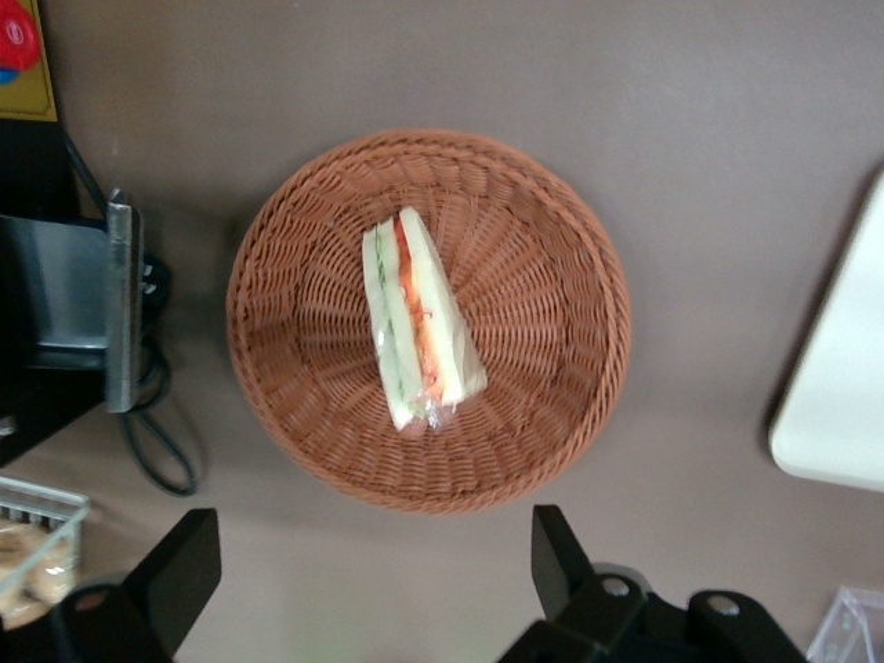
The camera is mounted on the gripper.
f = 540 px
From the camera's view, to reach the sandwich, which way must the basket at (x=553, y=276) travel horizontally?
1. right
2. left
2

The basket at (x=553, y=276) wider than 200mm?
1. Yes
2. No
1

